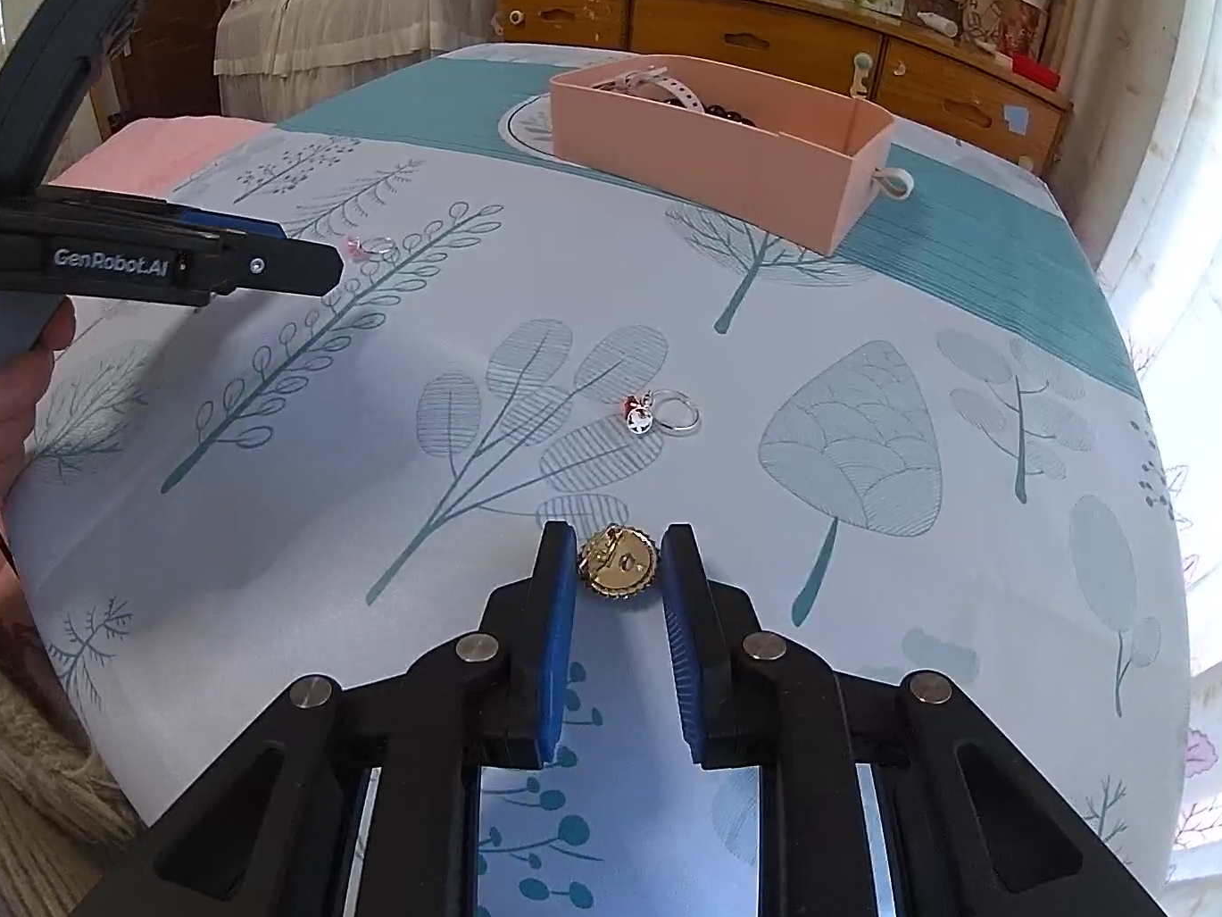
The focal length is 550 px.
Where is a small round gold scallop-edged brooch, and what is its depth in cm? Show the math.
Position in the image: (619, 561)
Edge pixels: (611, 597), (624, 526)
Apparent size = √((624 - 611)² + (597 - 526)²) = 72 px
Actual size ≈ 1.7 cm
Distance = focal length × actual size / apparent size = 550 × 1.7 / 72 = 13.0 cm
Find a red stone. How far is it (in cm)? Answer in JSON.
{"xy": [659, 413], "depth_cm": 16.3}
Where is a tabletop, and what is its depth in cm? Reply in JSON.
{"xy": [904, 297], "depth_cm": 21.2}
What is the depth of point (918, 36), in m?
0.643
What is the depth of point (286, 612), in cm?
11.4
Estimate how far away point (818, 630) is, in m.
0.118
